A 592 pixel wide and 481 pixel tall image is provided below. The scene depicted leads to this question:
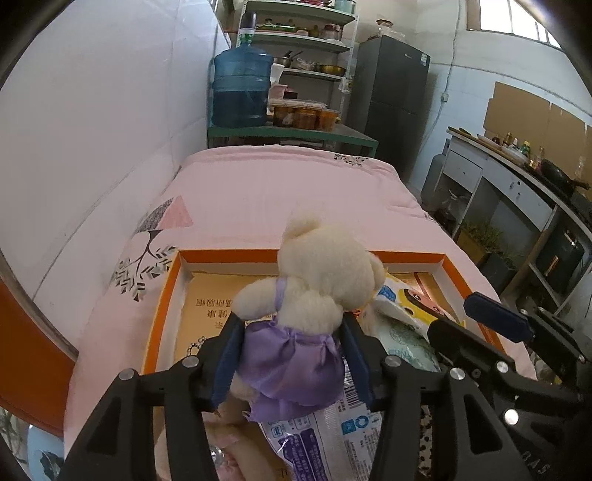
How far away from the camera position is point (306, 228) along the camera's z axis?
11.3 centimetres

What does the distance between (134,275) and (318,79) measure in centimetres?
236.6

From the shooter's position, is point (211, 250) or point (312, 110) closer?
point (211, 250)

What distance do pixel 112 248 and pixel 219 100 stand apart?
0.91 m

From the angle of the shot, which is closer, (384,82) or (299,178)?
(299,178)

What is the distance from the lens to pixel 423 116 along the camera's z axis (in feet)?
5.53

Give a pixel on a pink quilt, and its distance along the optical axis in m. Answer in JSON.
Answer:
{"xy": [281, 192], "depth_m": 0.367}

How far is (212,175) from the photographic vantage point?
1.310 feet

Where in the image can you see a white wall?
(96,122)

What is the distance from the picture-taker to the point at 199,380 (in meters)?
0.07

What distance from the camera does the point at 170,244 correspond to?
0.24 m

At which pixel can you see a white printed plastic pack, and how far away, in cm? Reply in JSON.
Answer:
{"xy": [326, 440], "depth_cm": 9.0}

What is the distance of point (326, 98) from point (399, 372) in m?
2.46

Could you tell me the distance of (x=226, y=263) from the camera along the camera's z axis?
201 mm

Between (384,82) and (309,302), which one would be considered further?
(384,82)

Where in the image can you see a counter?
(518, 178)

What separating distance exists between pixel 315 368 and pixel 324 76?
2.22 meters

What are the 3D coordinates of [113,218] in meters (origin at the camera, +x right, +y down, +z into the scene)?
(-0.229, -0.052, 0.218)

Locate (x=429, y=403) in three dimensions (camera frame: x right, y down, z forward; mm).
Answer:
(51, 54, 61)

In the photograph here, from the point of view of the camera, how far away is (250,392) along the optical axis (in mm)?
97

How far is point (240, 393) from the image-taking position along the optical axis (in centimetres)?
9.8

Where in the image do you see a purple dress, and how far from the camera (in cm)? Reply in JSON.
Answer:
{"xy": [293, 364], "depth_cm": 9.4}

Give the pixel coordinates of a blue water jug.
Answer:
[241, 89]
